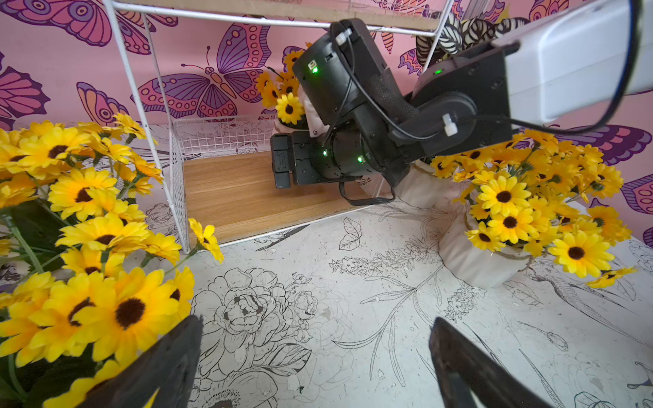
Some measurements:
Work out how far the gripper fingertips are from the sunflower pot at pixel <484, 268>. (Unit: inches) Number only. 11.4
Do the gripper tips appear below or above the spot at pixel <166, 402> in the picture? above
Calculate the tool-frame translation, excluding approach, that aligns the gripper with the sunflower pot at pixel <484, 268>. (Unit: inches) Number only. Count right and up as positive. 8.4, -4.5
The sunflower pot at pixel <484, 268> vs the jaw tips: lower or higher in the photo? higher
